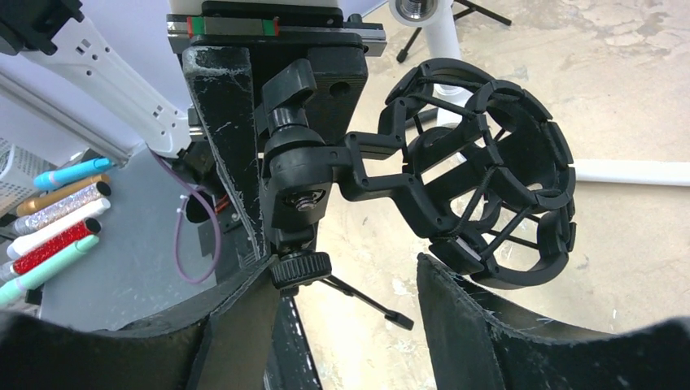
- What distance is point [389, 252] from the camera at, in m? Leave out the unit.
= 0.477
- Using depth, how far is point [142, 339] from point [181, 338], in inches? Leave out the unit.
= 0.5
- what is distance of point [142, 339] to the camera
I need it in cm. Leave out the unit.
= 5.2
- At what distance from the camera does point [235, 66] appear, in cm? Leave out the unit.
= 11.5
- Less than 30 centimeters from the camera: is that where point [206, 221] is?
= No
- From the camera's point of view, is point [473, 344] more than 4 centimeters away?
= Yes
